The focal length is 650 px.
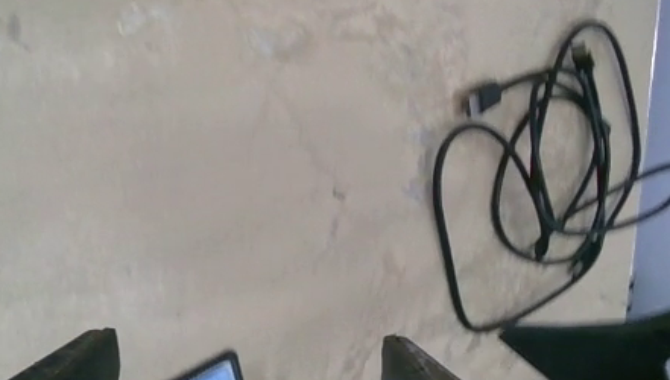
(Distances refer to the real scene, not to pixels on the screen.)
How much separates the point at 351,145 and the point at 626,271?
0.46 meters

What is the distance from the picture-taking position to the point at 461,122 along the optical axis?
521 mm

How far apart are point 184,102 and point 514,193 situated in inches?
12.86

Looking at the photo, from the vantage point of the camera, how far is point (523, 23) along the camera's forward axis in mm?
555

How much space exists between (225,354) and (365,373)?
133mm

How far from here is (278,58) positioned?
401mm

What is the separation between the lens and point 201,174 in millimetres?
376

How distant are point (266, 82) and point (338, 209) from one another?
103 millimetres

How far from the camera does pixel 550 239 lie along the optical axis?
24.63 inches

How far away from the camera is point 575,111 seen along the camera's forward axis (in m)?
0.62

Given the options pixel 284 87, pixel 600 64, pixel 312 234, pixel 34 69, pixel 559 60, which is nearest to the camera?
pixel 34 69

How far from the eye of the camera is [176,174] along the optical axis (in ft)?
1.20

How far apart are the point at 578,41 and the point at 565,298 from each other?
0.820 ft

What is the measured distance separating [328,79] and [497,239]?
0.776 feet

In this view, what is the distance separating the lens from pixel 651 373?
1.256 feet

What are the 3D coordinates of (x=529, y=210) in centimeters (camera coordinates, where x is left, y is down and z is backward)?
(-17.2, 1.9, -59.9)

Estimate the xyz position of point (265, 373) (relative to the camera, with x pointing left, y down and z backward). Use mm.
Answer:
(47, 123, -428)

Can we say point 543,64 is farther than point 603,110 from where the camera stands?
No

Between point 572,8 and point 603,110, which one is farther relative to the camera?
point 603,110

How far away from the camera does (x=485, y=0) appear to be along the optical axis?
52.0cm

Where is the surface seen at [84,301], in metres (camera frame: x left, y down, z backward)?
(0.136, 0.060, -0.339)

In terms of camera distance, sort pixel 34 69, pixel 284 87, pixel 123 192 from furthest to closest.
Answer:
pixel 284 87, pixel 123 192, pixel 34 69

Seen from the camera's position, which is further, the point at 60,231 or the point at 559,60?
the point at 559,60
